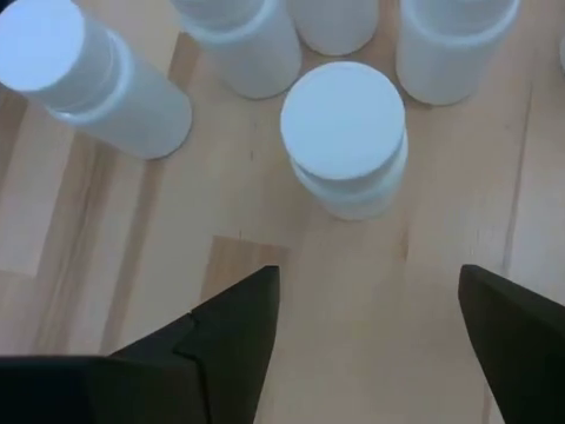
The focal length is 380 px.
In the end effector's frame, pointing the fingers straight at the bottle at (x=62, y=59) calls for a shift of 99 mm to the left and 60 mm up.
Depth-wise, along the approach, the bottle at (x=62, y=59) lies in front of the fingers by 36 mm.
